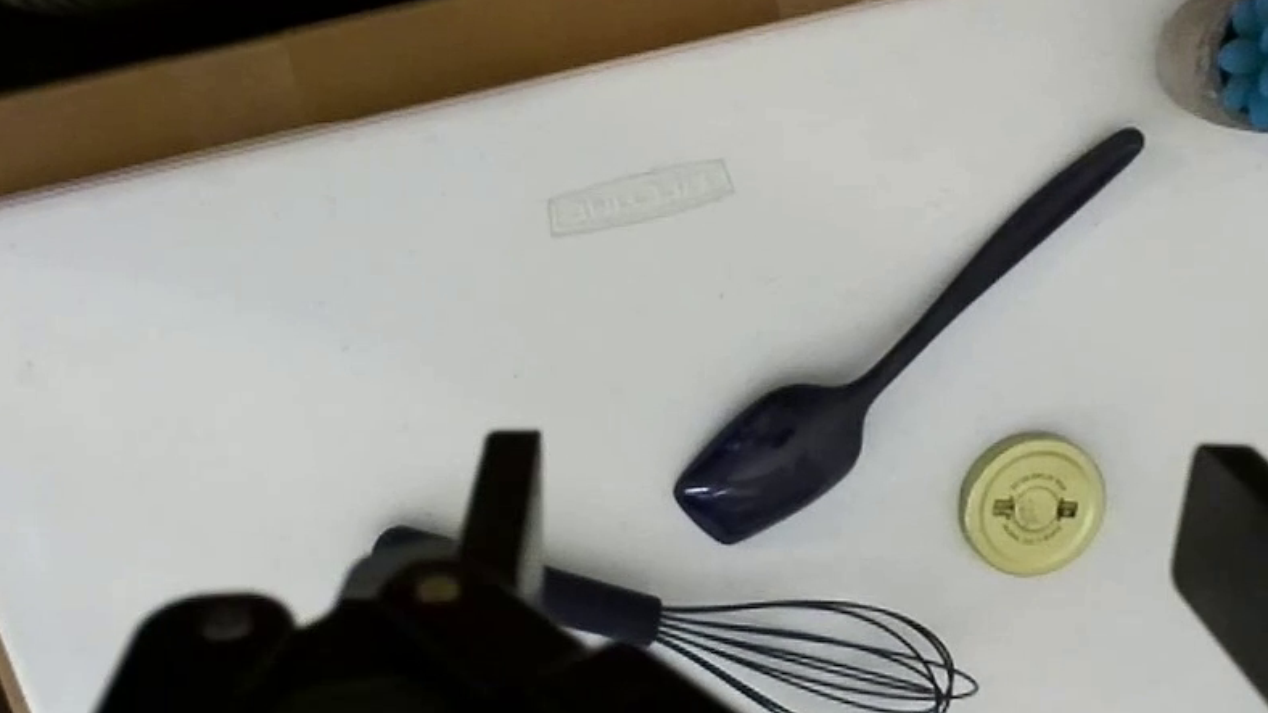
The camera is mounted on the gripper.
1. Is it accurate to tell a viewer of this photo that the gold lid sits on the right side of the whisk handle?
yes
2. If a sheet were pulled sideways across the picture so it covered the whisk handle before the gold lid, which side would it come from, right or left?
left
